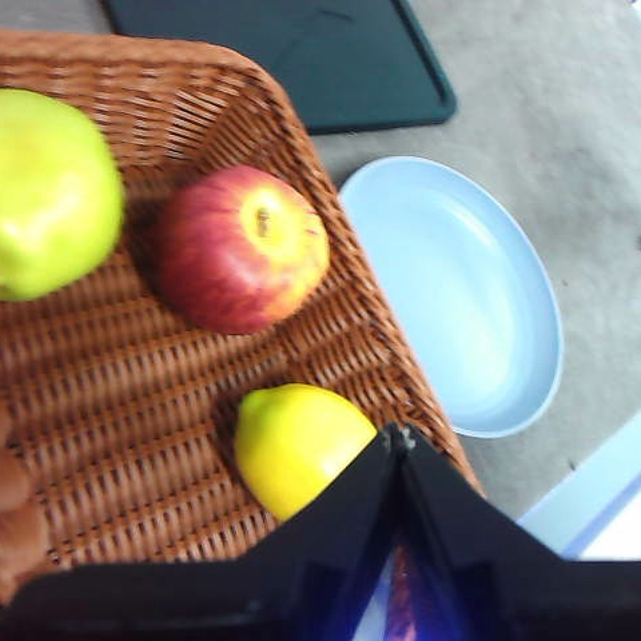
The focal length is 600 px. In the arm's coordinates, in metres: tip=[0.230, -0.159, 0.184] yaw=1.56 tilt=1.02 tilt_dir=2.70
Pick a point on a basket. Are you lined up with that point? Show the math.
Basket: pixel (136, 399)
Where the gripper would land if lowered vertically: (171, 557)
Offset right in the image ≈ -0.029 m
Offset up in the image ≈ 0.063 m
Image right, in the arm's axes = (cos(yaw), sin(yaw)) = (cos(1.56), sin(1.56)) = (0.011, 1.000)
Image up, in the arm's axes = (-sin(yaw), cos(yaw)) = (-1.000, 0.011)
Move = offset right × image right + offset up × image up = -0.029 × (0.011, 1.000) + 0.063 × (-1.000, 0.011) = (-0.063, -0.028) m
Goal = tip + move = (0.230, -0.159) + (-0.063, -0.028) = (0.167, -0.187) m
Distance to move = √((-0.063)² + (-0.028)²) = 0.069 m
Lined up (within 0.02 m)? 0.069 ≥ 0.02, so no
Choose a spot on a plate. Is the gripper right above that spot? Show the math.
Plate: pixel (456, 289)
Where the gripper would land if lowered vertically: (171, 557)
Offset right in the image ≈ 0.169 m
Offset up in the image ≈ 0.198 m
Image right, in the arm's axes = (cos(yaw), sin(yaw)) = (cos(1.56), sin(1.56)) = (0.011, 1.000)
Image up, in the arm's axes = (-sin(yaw), cos(yaw)) = (-1.000, 0.011)
Move = offset right × image right + offset up × image up = 0.169 × (0.011, 1.000) + 0.198 × (-1.000, 0.011) = (-0.196, 0.171) m
Goal = tip + move = (0.230, -0.159) + (-0.196, 0.171) = (0.034, 0.012) m
Distance to move = √((-0.196)² + 0.171²) = 0.260 m
Lined up (within 0.02 m)? 0.260 ≥ 0.02, so no
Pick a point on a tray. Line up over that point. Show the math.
Tray: pixel (282, 60)
Where the gripper would land if lowered vertically: (171, 557)
Offset right in the image ≈ 0.014 m
Offset up in the image ≈ 0.316 m
Image right, in the arm's axes = (cos(yaw), sin(yaw)) = (cos(1.56), sin(1.56)) = (0.011, 1.000)
Image up, in the arm's axes = (-sin(yaw), cos(yaw)) = (-1.000, 0.011)
Move = offset right × image right + offset up × image up = 0.014 × (0.011, 1.000) + 0.316 × (-1.000, 0.011) = (-0.316, 0.017) m
Goal = tip + move = (0.230, -0.159) + (-0.316, 0.017) = (-0.086, -0.142) m
Distance to move = √((-0.316)² + 0.017²) = 0.316 m
Already lined up (within 0.02 m)? 0.316 ≥ 0.02, so no
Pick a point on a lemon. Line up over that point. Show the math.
Lemon: pixel (298, 445)
Where the gripper would land if lowered vertically: (171, 557)
Offset right in the image ≈ 0.030 m
Offset up in the image ≈ 0.039 m
Image right, in the arm's axes = (cos(yaw), sin(yaw)) = (cos(1.56), sin(1.56)) = (0.011, 1.000)
Image up, in the arm's axes = (-sin(yaw), cos(yaw)) = (-1.000, 0.011)
Move = offset right × image right + offset up × image up = 0.030 × (0.011, 1.000) + 0.039 × (-1.000, 0.011) = (-0.039, 0.030) m
Goal = tip + move = (0.230, -0.159) + (-0.039, 0.030) = (0.191, -0.129) m
Distance to move = √((-0.039)² + 0.030²) = 0.049 m
Already lined up (within 0.02 m)? 0.049 ≥ 0.02, so no
